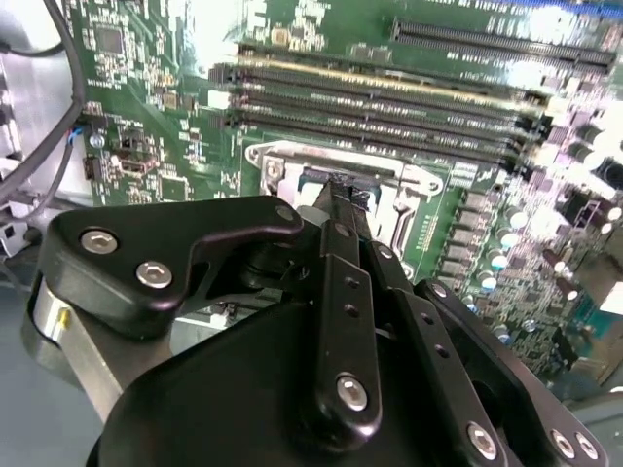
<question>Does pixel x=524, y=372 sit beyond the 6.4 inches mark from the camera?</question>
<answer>no</answer>
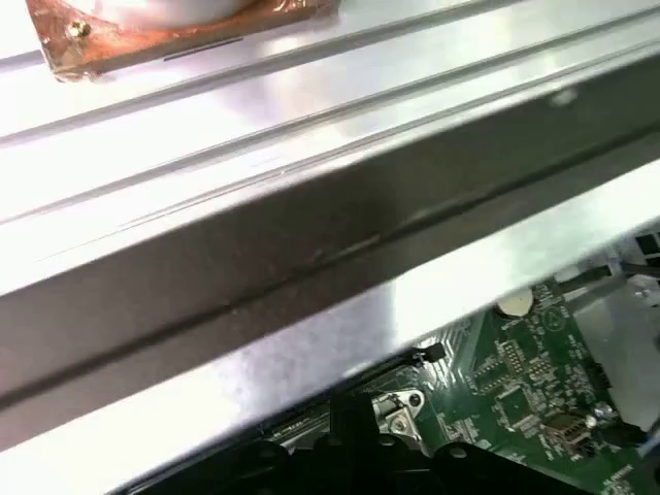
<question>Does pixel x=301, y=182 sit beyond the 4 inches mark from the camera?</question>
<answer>yes</answer>
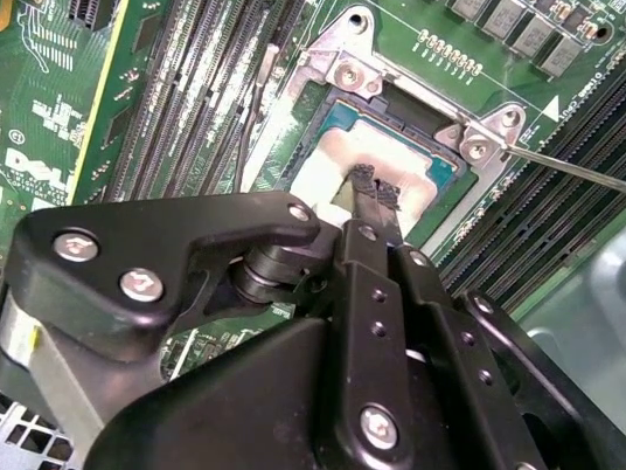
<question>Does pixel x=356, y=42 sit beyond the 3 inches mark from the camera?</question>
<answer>yes</answer>
